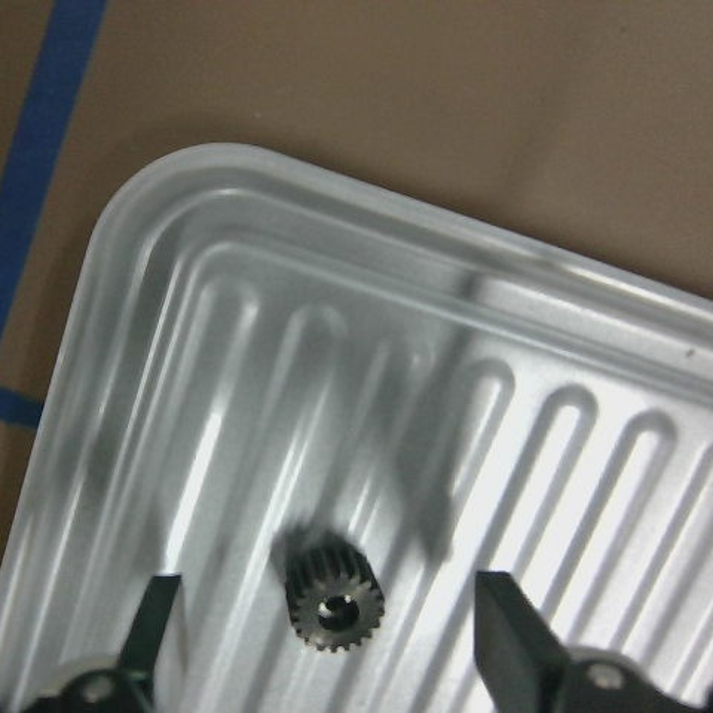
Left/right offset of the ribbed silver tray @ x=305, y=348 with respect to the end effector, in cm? 0.5 centimetres left
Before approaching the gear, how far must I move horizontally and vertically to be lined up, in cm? 0.2 centimetres right, then 0.4 centimetres up
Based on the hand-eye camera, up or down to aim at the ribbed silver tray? up
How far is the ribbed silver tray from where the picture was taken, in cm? 15.4 centimetres
